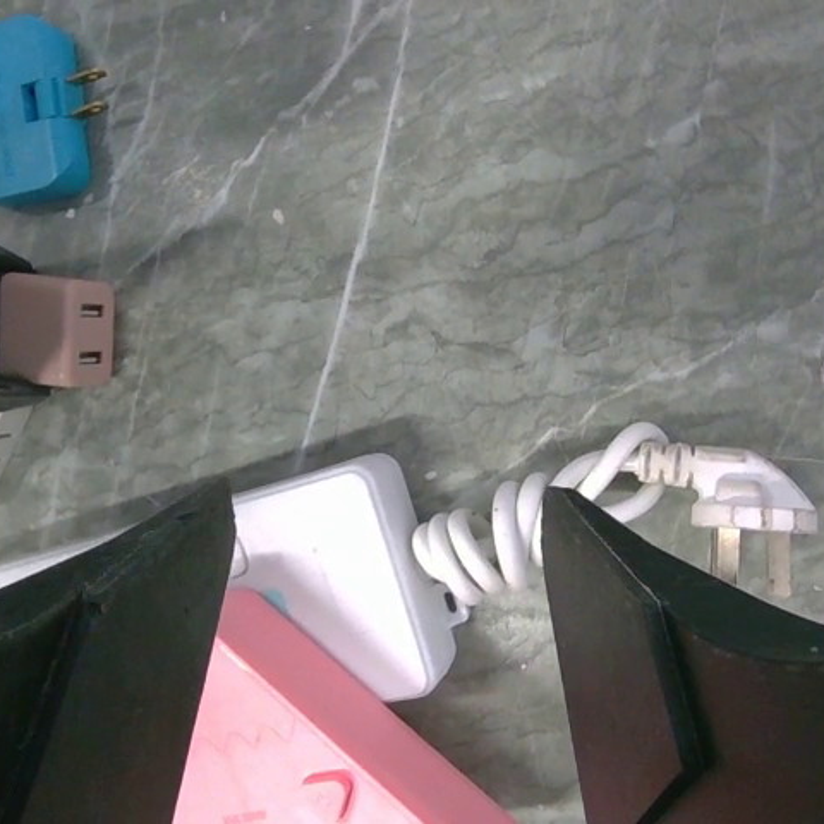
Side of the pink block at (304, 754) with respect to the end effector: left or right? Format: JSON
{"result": "left"}
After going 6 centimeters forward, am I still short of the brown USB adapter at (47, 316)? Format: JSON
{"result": true}
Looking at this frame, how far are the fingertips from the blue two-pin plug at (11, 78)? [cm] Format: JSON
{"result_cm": 24.6}
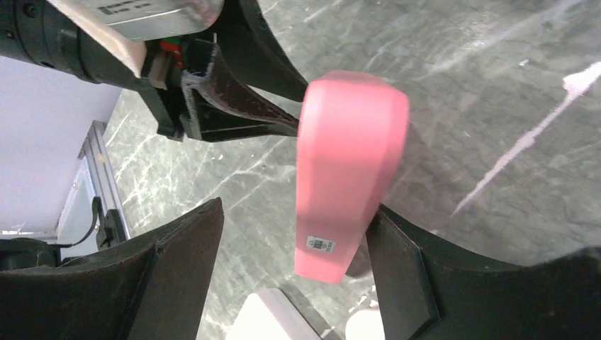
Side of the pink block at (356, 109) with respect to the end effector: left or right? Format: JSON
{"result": "right"}
